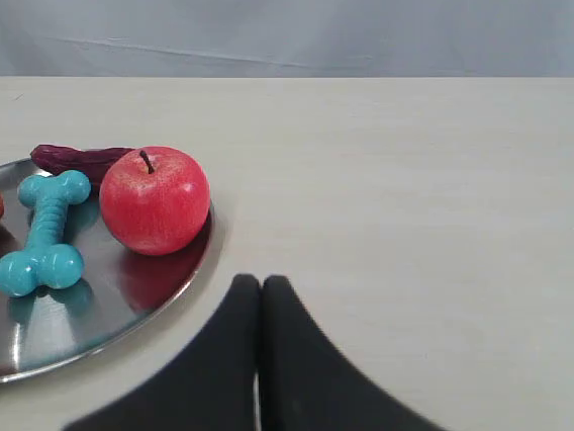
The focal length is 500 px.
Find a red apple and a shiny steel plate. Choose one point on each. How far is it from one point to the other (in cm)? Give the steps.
Red apple: at (155, 199), depth ~ 35.0 cm
Shiny steel plate: at (59, 332), depth ~ 33.1 cm
Difference in the image plane ~ 10.5 cm
Depth difference = 35.0 - 33.1 = 1.9 cm
Distance = sqrt(difference in the image plane**2 + depth difference**2) = sqrt(10.5**2 + 1.9**2) = 10.7 cm
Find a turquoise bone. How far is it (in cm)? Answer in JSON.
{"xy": [43, 236], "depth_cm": 37.8}
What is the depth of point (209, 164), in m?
0.501
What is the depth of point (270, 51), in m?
0.958
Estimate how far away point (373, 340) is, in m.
0.320
